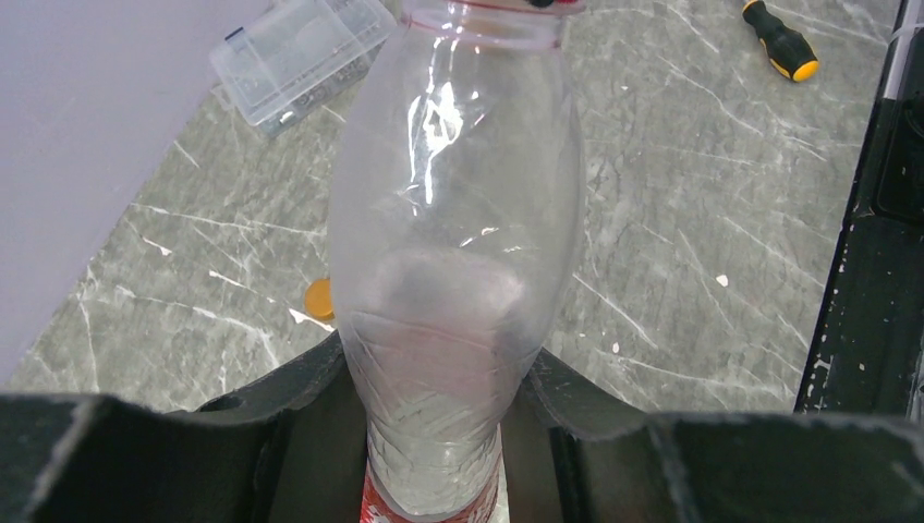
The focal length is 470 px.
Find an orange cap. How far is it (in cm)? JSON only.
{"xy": [318, 299], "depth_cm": 45.2}
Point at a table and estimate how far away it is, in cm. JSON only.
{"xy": [676, 272], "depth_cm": 40.2}
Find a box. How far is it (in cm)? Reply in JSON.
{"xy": [300, 53], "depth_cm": 54.8}
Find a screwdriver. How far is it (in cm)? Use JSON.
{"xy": [782, 37], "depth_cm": 43.1}
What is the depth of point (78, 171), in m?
0.504
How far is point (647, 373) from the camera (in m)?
0.379
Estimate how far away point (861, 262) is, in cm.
37.4
